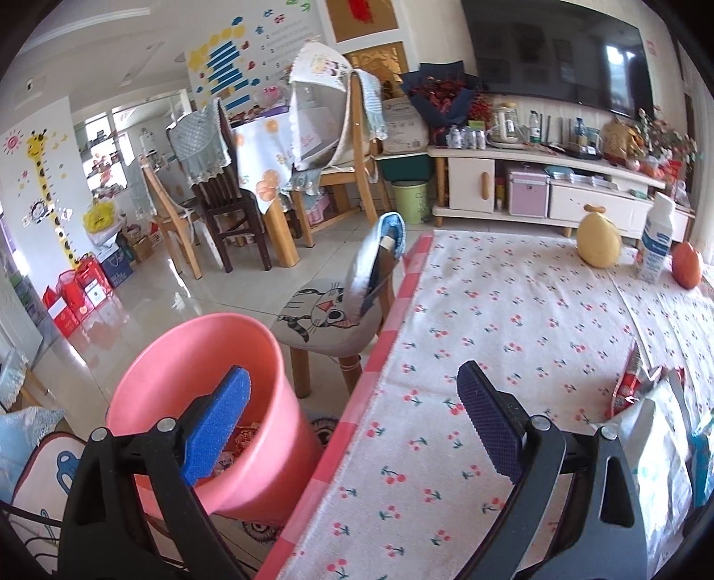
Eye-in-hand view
which is nearer, the point at <441, 81> or the point at <226, 481>
The point at <226, 481>.
Estimate the true distance between the point at <518, 437> and the pink bin near <175, 364>. Roughly is fine. If it isn't there, say 'unknown'.
14 in.
Does the photo show a cat-print stool? Reply YES or NO.
YES.
